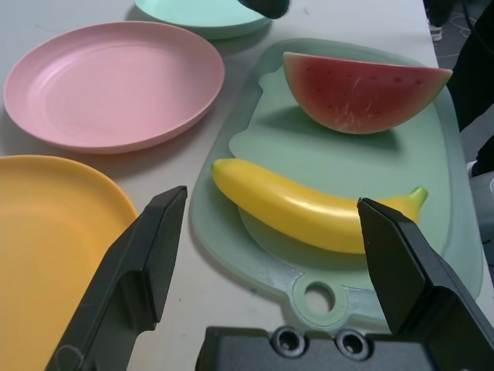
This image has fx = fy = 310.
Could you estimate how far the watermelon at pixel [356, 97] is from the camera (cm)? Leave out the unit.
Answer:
27
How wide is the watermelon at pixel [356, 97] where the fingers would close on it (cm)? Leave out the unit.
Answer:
6
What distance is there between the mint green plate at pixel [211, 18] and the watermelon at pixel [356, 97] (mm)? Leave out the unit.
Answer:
257
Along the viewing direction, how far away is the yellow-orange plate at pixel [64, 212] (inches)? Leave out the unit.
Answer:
9
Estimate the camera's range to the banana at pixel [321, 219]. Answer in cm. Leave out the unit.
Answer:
20
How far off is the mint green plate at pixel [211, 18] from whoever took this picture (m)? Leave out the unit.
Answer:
0.42
